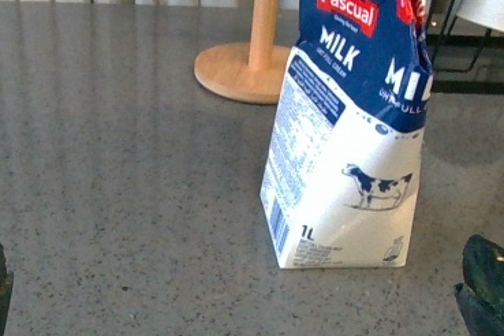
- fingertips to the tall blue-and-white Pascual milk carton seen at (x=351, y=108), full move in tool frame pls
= 7.6 centimetres to the right, 5.2 centimetres down, 15.4 centimetres forward
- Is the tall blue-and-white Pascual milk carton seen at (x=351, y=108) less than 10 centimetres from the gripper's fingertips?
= No
